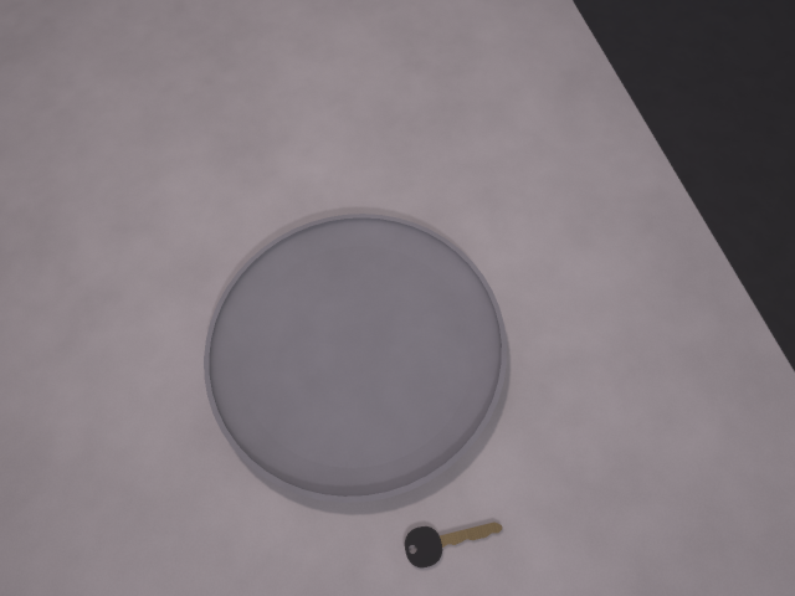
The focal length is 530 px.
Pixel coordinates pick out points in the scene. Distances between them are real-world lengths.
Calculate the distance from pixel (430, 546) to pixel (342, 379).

0.10 meters

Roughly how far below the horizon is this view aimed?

66 deg

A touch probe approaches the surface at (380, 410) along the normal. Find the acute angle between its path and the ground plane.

90 deg

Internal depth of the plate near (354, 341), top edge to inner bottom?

0.01 meters

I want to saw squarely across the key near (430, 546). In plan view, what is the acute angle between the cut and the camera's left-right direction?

81 deg

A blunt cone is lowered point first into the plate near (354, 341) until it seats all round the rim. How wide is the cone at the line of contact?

0.17 meters

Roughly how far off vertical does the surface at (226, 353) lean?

69 deg

